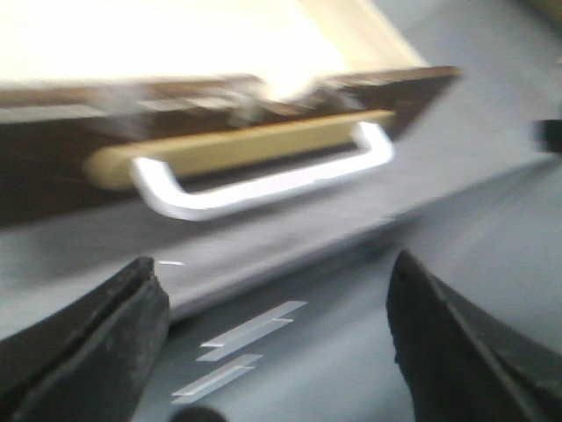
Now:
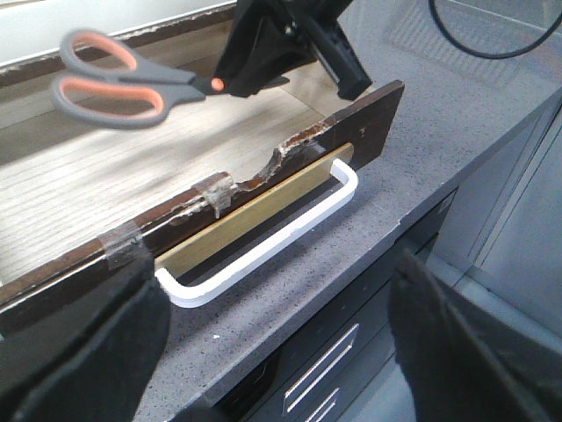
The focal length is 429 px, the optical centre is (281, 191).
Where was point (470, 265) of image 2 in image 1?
hidden
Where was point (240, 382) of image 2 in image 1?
[176, 319]
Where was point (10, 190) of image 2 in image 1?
out of view
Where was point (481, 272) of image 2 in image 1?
hidden
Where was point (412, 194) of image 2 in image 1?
[404, 194]
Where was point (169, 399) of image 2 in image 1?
hidden
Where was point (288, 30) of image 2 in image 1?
out of view
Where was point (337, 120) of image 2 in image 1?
[393, 77]
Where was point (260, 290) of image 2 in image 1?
[228, 233]
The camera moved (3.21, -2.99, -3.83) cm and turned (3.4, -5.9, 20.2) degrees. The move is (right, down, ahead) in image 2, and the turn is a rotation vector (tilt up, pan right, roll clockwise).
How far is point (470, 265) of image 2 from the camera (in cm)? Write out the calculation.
In image 1: hidden, so can't triangulate
Depth by eye ~ 121.4 cm
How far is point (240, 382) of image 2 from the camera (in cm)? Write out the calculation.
In image 1: (176, 319)
Lens distortion: small
With the camera's turn undone = (176, 319) rotated by (-3.4, 5.9, -20.2) degrees = (274, 366)
Disparity in x = 274 - 240 = 34 px
Pixels from centre = 274 - 281 = -7 px
Depth = (focal length * move right - pixels from centre * move ahead) / disparity = (429 * 3.21 - (-7) * (-3.83)) / 34 = (1377.09 - 26.81) / 34 = 1350.28 / 34 = 39.7 cm
